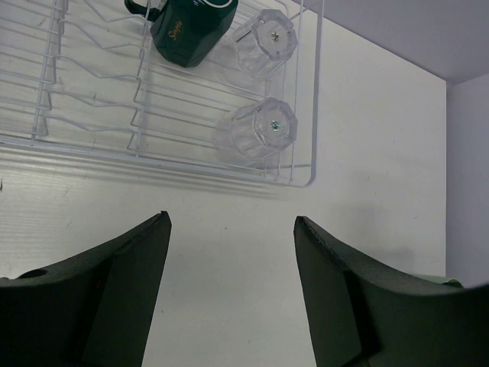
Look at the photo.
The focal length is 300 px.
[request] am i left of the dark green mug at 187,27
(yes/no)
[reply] No
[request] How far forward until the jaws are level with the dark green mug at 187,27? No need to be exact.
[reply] Roughly 27 centimeters
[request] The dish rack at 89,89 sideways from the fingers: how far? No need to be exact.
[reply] 19 centimeters to the left
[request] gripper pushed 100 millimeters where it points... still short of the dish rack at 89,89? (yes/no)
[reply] Yes
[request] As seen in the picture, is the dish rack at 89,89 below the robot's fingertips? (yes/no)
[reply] No
